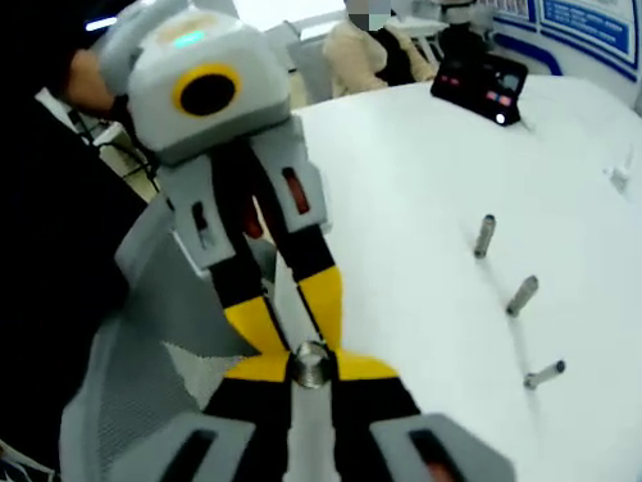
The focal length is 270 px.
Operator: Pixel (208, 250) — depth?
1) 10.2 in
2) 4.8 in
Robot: 2)
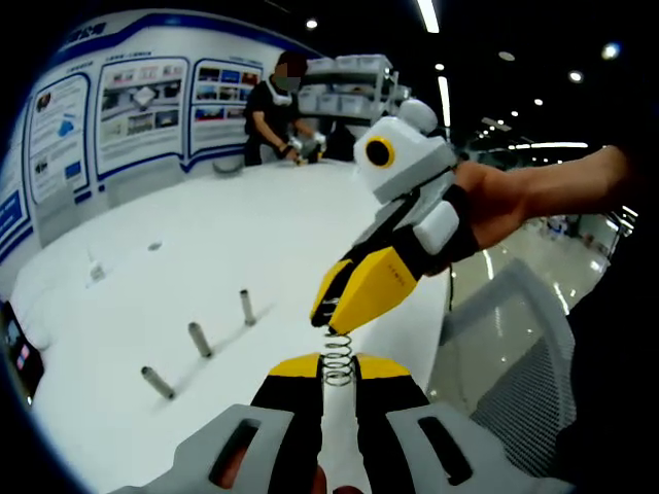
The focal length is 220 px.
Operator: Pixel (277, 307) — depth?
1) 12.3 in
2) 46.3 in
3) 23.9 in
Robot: 1)
